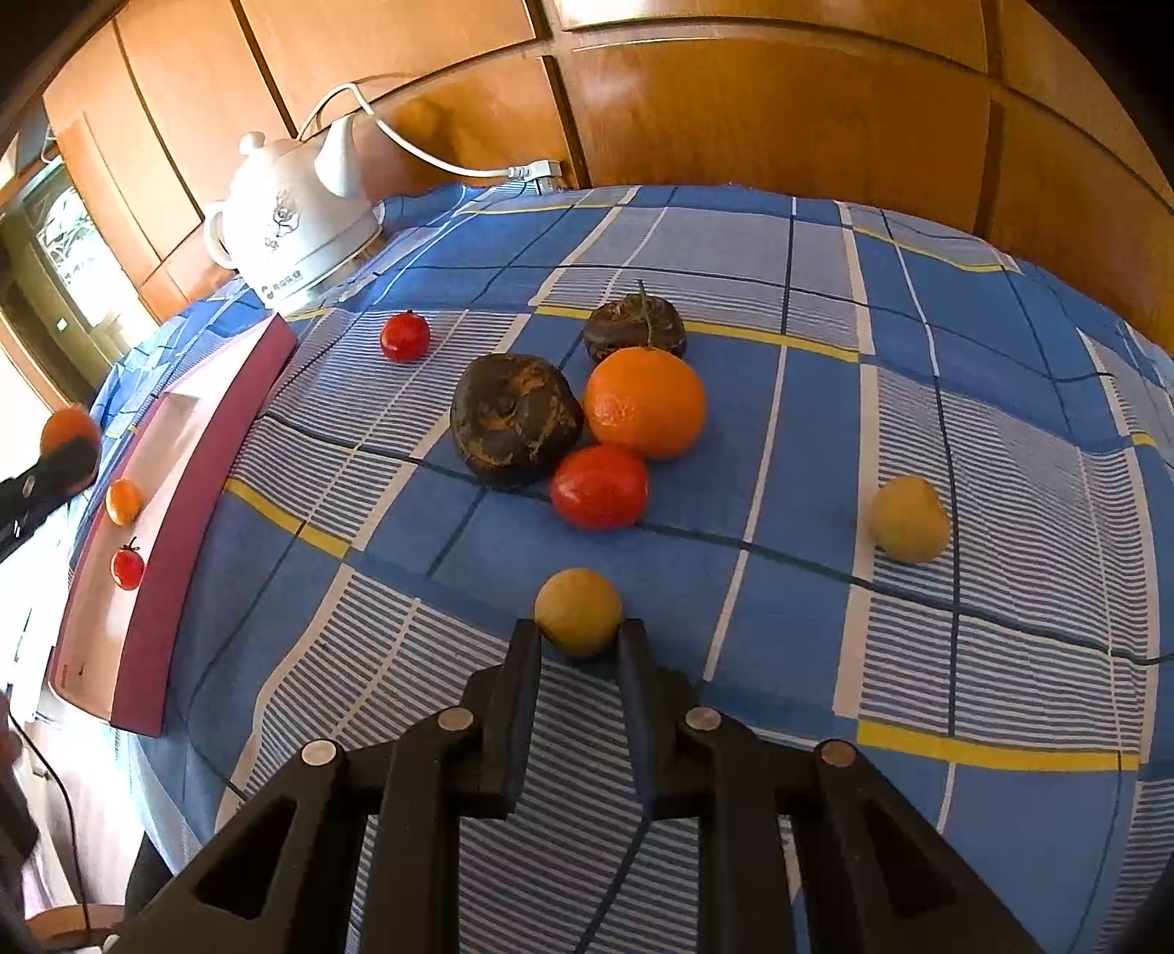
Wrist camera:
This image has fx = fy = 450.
the kettle @ column 295, row 216–the small yellow fruit @ column 577, row 607 distance: 40.8 centimetres.
object width the red tomato @ column 601, row 485: 3.1 centimetres.
depth order the kettle @ column 295, row 216 vs the red tomato @ column 601, row 485 - farther: The kettle.
